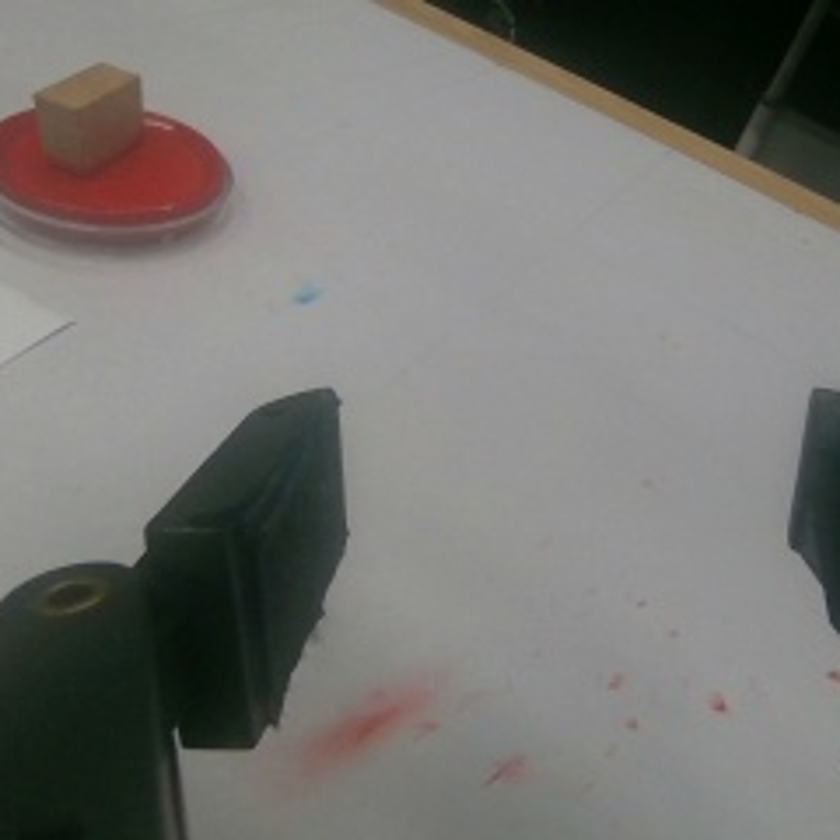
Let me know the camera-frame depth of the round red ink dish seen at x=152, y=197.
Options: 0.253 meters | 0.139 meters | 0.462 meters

0.253 meters

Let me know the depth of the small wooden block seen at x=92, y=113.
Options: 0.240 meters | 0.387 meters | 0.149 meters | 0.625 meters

0.240 meters

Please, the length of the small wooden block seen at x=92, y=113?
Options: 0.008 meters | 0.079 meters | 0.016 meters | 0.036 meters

0.036 meters

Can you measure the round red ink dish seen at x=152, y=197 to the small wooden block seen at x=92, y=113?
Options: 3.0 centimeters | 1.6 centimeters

3.0 centimeters

